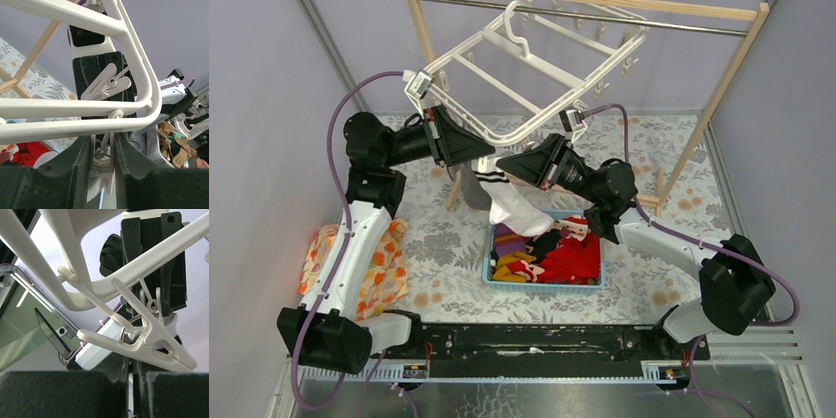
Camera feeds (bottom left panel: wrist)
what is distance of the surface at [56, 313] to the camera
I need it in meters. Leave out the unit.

0.861

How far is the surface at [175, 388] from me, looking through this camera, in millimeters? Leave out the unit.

30

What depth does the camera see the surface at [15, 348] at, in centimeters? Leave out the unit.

332.2

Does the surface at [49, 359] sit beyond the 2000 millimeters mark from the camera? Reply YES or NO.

YES

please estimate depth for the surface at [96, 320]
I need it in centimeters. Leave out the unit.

81.5

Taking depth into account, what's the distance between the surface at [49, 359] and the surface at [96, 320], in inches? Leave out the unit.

73.3

